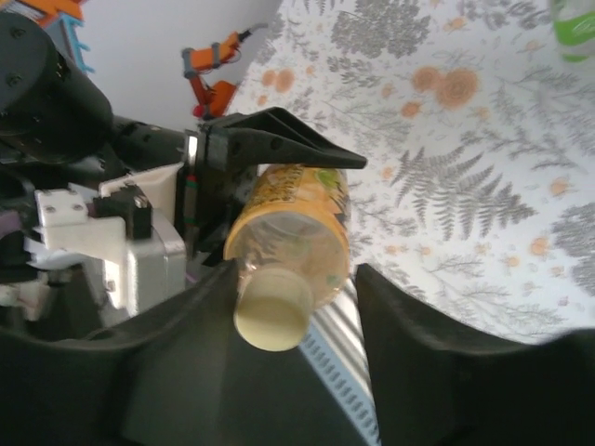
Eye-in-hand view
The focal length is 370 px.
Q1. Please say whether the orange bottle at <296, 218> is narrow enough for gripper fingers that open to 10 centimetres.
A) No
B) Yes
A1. B) Yes

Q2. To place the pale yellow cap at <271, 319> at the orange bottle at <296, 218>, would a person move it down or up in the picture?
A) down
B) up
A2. B) up

